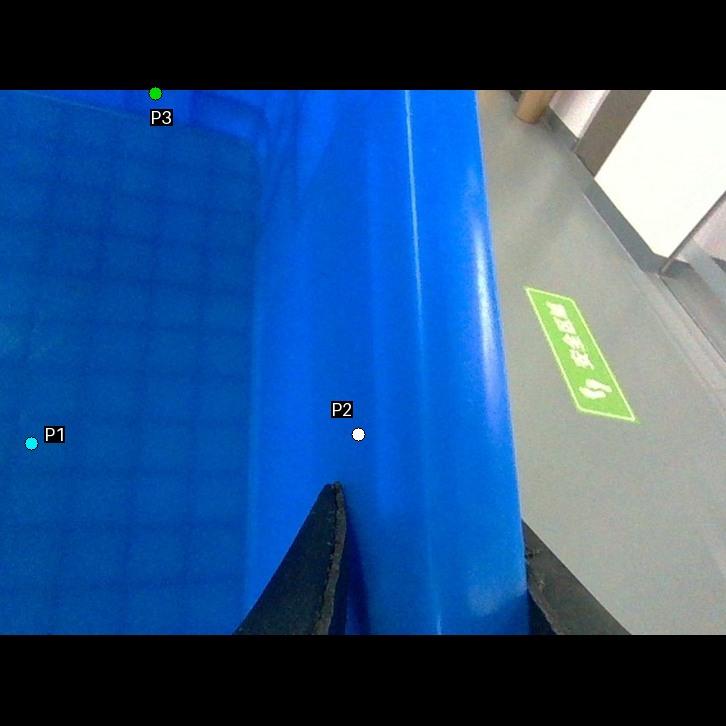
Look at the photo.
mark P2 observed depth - 9.0 centimeters.
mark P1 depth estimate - 19.1 centimeters.
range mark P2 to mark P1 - 16.2 centimeters.
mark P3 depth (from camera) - 23.6 centimeters.
